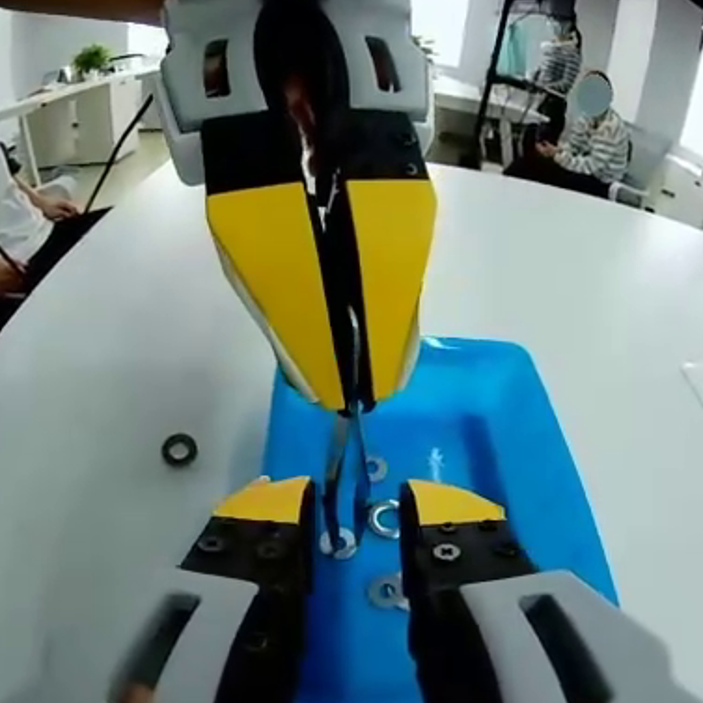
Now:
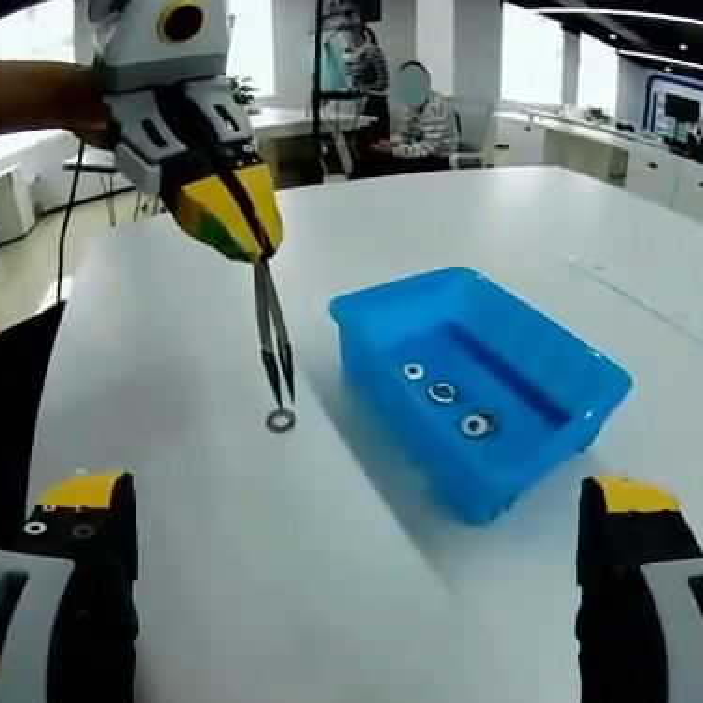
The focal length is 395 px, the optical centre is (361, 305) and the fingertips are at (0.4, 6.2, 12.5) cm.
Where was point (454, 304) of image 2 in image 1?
[487, 394]
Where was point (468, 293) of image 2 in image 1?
[509, 387]
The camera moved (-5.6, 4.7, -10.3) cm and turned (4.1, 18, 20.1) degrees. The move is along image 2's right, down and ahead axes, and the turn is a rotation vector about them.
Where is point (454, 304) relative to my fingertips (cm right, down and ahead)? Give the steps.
In image 1: (487, 394)
Lens distortion: small
With the camera's turn undone = (487, 394) rotated by (-4.1, -18, -20.1) degrees = (388, 392)
Parallax in y = 392 - 304 = 88 px
Pixels from centre = 392 - 305 = 87 px
Depth = (focal length * move down - pixels from centre * move ahead) / parallax = (395 * 4.7 - 87 * (-10.3)) / 88 = (1856.5 - (-896.1)) / 88 = 2752.6 / 88 = 31.3 cm
Right of the camera = (x - centre x) * depth / focal length = (454 - 361) * 31.3 / 395 = 7.4 cm
Down from the camera = (y - centre y) * depth / focal length = (304 - 305) * 31.3 / 395 = -0.1 cm
From the fingertips = (right, down, depth) - fingertips = (7.4, -0.1, 31.3) - (0.4, 6.2, 12.5) = (7.0, -6.3, 18.8) cm
If I closed now, would that point be between the fingertips? no
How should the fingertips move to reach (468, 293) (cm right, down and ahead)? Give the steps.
In image 1: (509, 387)
Lens distortion: small
With the camera's turn undone = (509, 387) rotated by (-4.1, -18, -20.1) degrees = (404, 377)
Parallax in y = 377 - 293 = 84 px
Pixels from centre = 377 - 305 = 72 px
Depth = (focal length * move down - pixels from centre * move ahead) / parallax = (395 * 4.7 - 72 * (-10.3)) / 84 = (1856.5 - (-741.6)) / 84 = 2598.1 / 84 = 30.9 cm
Right of the camera ~ 8.6 cm
Down from the camera ~ -0.9 cm
From the fingertips = (right, down, depth) - fingertips = (8.6, -0.9, 30.9) - (0.4, 6.2, 12.5) = (8.2, -7.1, 18.4) cm
If I closed now, would that point be between the fingertips? no
